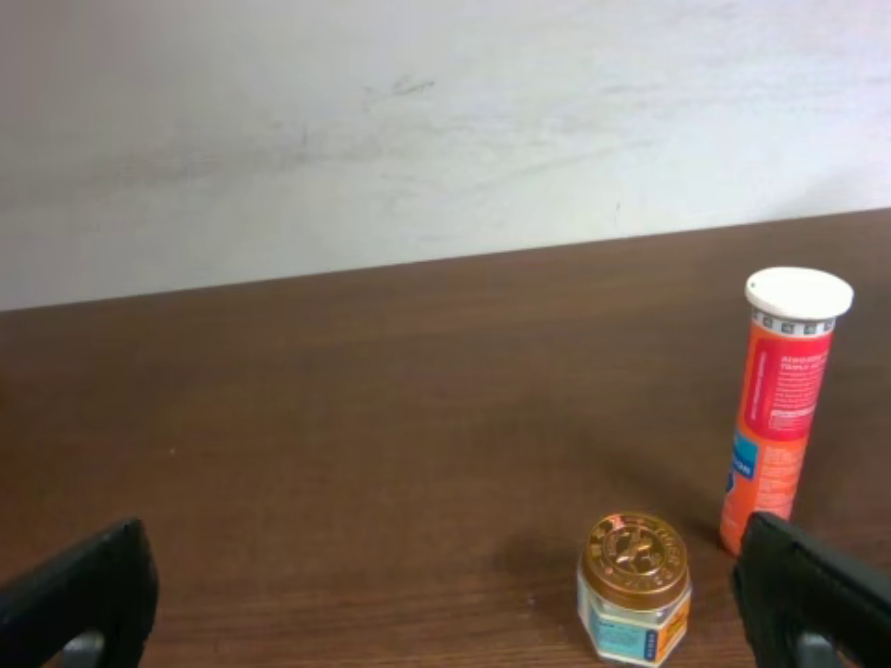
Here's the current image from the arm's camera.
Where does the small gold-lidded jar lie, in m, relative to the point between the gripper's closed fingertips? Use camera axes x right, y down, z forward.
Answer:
0.067, 0.052, 0.127
